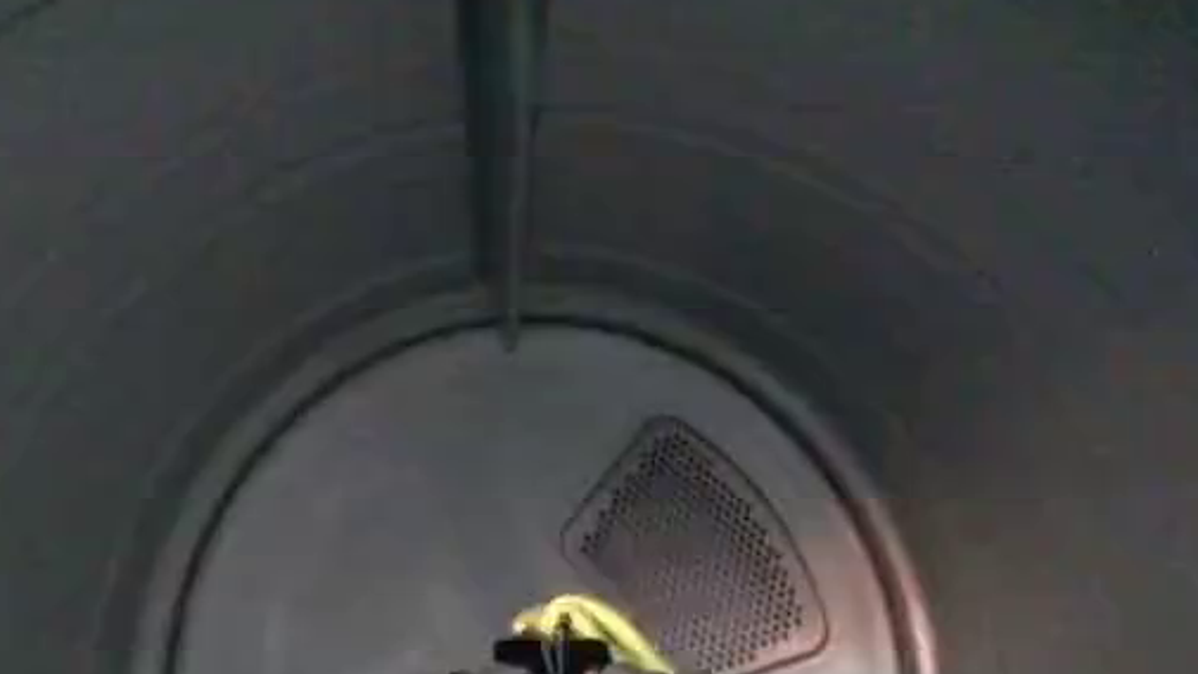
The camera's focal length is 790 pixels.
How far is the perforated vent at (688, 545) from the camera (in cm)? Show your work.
Physical span ≈ 22.7 cm
Endpoints: (607, 469), (804, 654)
Apparent span = √((804 - 607)² + (654 - 469)²) = 270 px
Depth = focal length × physical span / apparent span = 790 × 22.7 / 270 = 66.4 cm
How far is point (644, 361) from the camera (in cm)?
66.8
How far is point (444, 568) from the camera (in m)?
0.69
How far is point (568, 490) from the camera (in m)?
0.69
